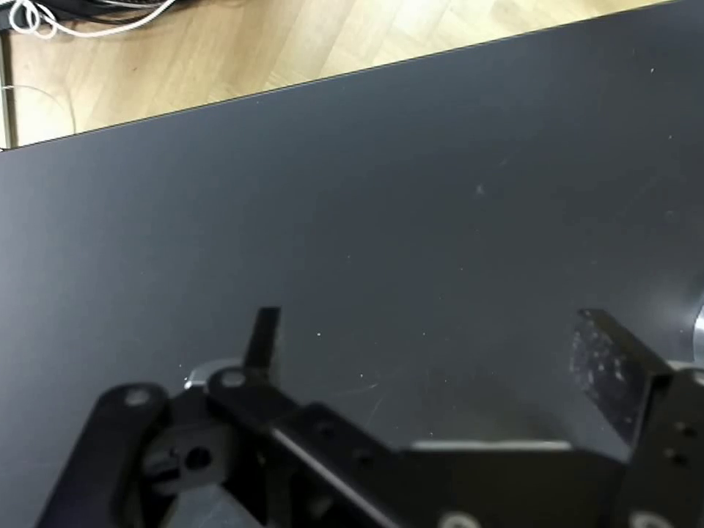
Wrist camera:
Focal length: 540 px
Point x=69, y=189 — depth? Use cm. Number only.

39.8

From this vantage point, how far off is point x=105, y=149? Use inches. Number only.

15.7

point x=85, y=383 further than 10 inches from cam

yes

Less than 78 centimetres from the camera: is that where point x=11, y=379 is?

yes

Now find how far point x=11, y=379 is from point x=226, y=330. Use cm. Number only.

17.2

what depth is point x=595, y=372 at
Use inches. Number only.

5.9

